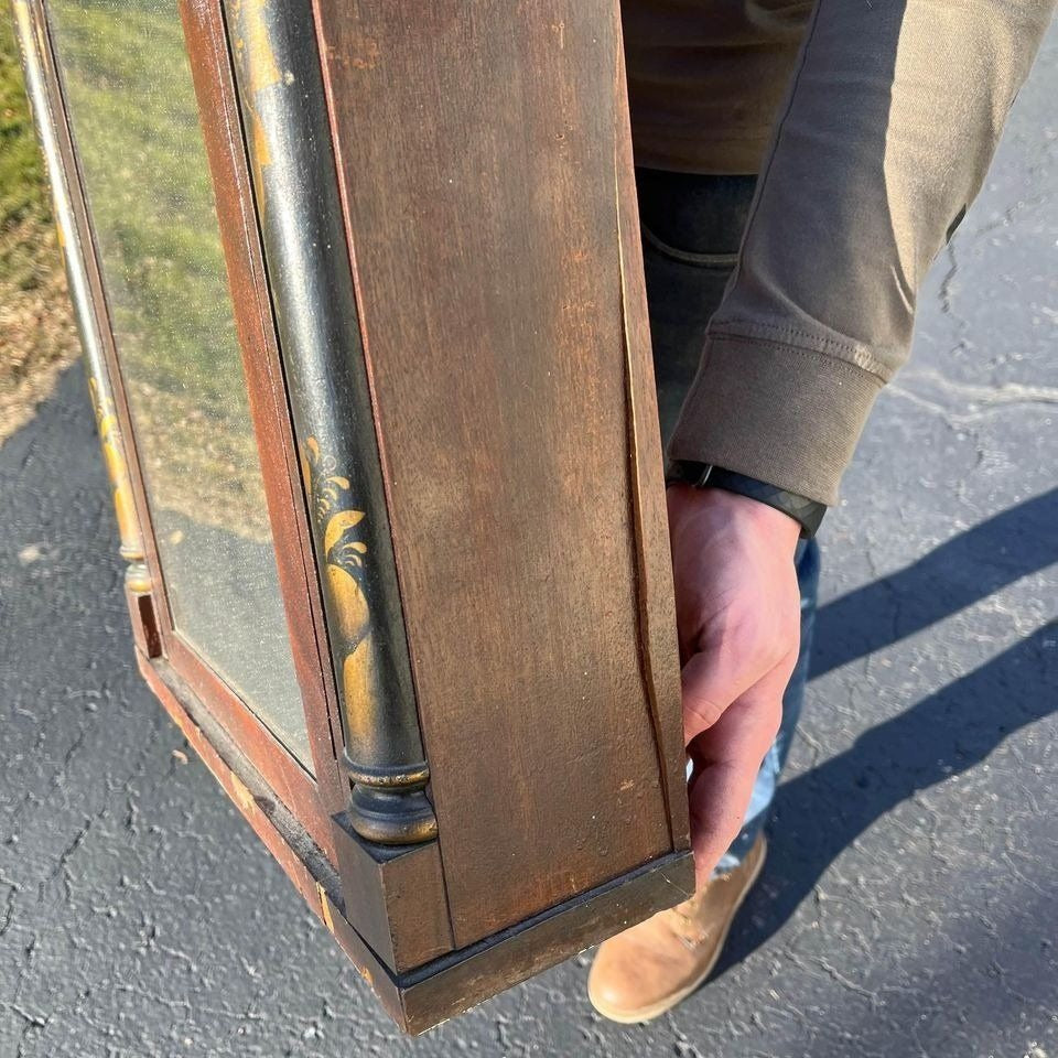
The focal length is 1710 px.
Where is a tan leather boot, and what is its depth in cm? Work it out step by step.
Pixel: (669, 949)
Edges: (598, 1011), (766, 852)
Apparent size = √((766 - 598)² + (1011 - 852)²) = 231 px
Actual size ≈ 19.6 cm
Depth = focal length · actual size / apparent size = 1710 · 19.6 / 231 = 145.1 cm
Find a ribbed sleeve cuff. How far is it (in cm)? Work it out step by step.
Pixel: (776, 414)
Edges: (683, 403), (862, 423)
Apparent size = √((862 - 683)² + (423 - 403)²) = 180 px
Actual size ≈ 9.7 cm
Depth = focal length · actual size / apparent size = 1710 · 9.7 / 180 = 92.2 cm
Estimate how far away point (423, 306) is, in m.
0.73
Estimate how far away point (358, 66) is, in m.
0.69
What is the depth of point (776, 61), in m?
1.10
